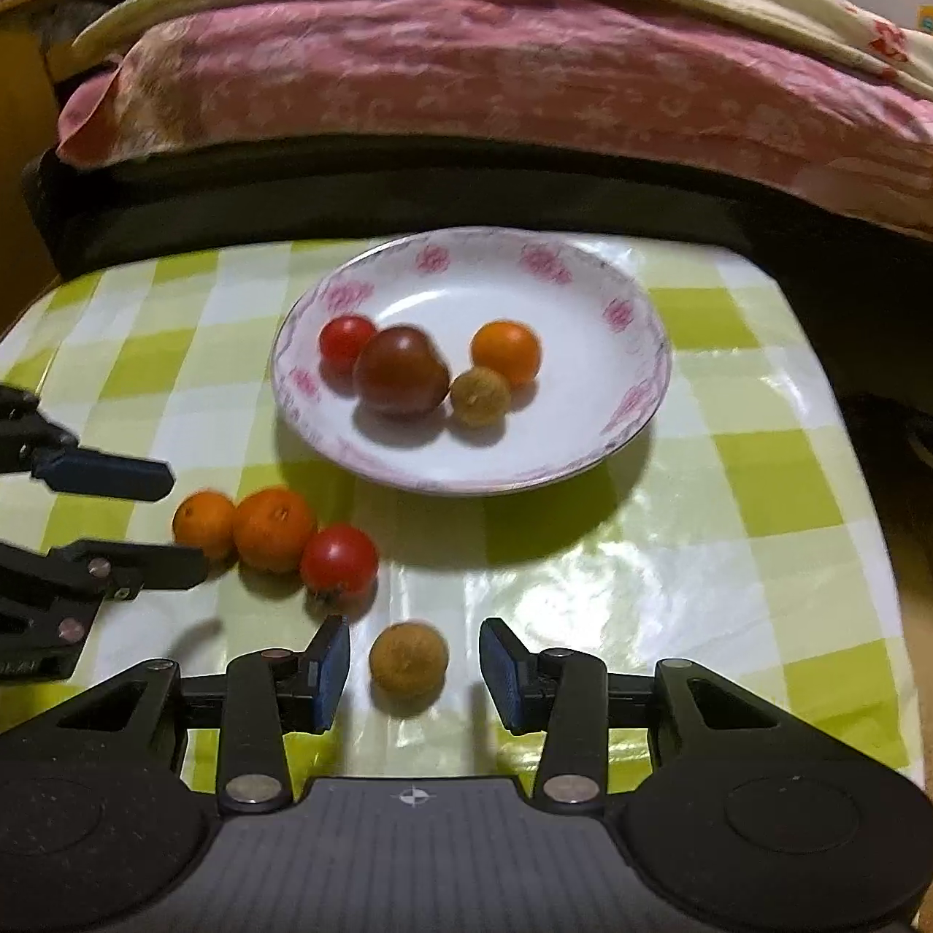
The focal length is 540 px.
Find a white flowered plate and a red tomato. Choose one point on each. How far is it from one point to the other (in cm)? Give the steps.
White flowered plate: pixel (601, 384), depth: about 22.9 cm
Red tomato: pixel (346, 334), depth: about 23.5 cm
Difference in the image plane: about 11.7 cm
Depth difference = 23.5 - 22.9 = 0.6 cm
Distance = sqrt(difference in the image plane^2 + depth difference^2) = sqrt(11.7^2 + 0.6^2) = 11.7 cm
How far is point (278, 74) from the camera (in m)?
0.257
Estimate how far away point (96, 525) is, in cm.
22.7
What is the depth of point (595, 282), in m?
0.248
